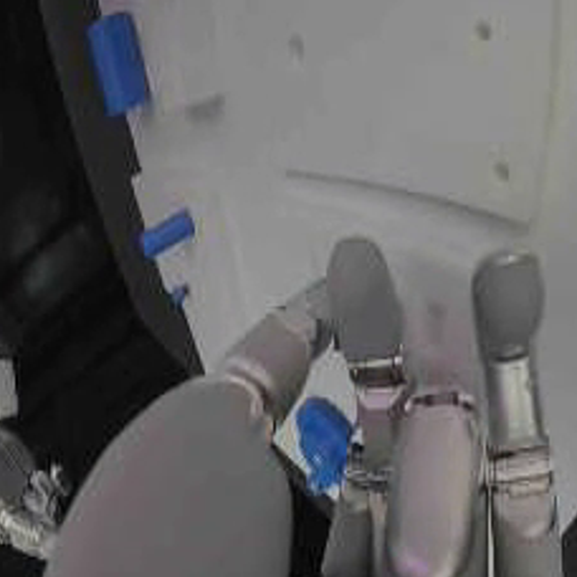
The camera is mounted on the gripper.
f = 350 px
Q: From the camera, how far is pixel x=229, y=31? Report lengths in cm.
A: 16.1cm, roughly.
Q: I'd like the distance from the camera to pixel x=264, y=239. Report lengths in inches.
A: Approximately 8.0in.
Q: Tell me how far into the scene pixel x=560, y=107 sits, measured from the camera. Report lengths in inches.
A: About 2.9in from the camera.
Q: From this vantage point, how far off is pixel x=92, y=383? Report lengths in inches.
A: Looks like 49.7in.
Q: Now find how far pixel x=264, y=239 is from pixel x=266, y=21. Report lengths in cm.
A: Just about 9.6cm.
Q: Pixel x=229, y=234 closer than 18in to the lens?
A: Yes
